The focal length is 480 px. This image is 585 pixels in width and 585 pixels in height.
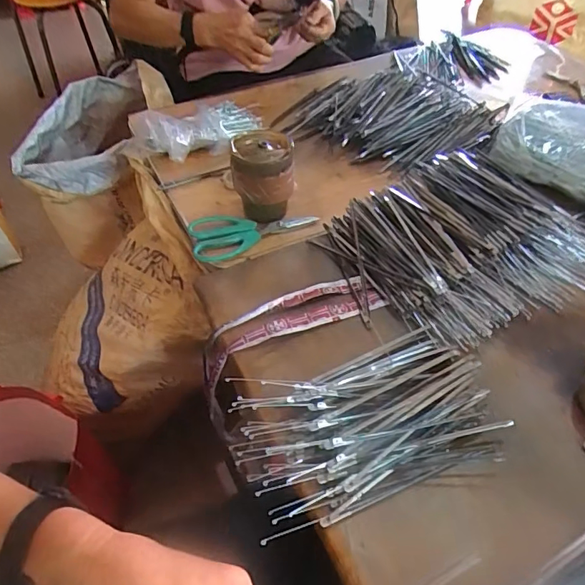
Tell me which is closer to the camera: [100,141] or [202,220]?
[202,220]

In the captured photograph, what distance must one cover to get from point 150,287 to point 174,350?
0.132 meters

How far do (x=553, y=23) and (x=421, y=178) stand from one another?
1042mm

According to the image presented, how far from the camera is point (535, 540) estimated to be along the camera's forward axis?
40.5 cm

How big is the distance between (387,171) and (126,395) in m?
0.610

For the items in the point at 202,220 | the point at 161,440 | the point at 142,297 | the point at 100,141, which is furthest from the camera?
the point at 100,141

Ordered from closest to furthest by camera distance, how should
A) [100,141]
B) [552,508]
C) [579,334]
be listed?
[552,508] → [579,334] → [100,141]

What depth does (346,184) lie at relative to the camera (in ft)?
2.539

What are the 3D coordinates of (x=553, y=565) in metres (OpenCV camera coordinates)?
(0.219, 0.229, 0.388)

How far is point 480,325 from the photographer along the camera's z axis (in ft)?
1.812

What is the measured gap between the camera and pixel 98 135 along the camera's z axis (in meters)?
1.193

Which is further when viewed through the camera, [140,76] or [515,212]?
[140,76]

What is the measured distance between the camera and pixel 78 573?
0.844 feet

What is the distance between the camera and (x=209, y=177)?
0.772 metres

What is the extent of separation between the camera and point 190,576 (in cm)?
26.2

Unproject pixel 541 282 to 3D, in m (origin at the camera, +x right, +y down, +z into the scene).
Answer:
(0.308, -0.013, 0.584)

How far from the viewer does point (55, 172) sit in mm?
961

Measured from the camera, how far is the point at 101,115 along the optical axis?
3.808ft

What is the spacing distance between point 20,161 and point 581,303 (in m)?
1.040

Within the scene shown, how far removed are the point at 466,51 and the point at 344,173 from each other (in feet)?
1.792

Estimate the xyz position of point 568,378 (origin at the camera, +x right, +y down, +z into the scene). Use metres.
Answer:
(0.307, 0.096, 0.518)

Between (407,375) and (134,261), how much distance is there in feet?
1.933

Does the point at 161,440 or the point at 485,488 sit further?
the point at 161,440
